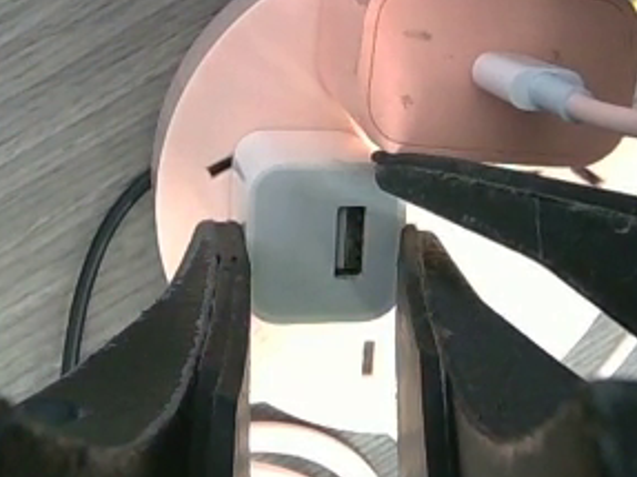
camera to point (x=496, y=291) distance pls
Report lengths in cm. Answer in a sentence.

The range from the camera to point (x=496, y=291) is 18.5 cm.

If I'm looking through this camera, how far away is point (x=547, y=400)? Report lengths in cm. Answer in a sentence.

The range from the camera to point (x=547, y=400) is 7.8 cm.

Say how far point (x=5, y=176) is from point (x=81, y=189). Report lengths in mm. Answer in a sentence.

Measured in 3D, the distance from point (x=5, y=176) to point (x=81, y=189) is 16 mm.

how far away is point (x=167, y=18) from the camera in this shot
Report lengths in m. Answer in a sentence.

The z-distance from the camera to point (x=167, y=18) is 0.184 m.

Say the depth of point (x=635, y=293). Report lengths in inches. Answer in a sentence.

The range from the camera to point (x=635, y=293) is 3.5 in.

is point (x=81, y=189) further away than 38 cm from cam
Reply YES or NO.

NO

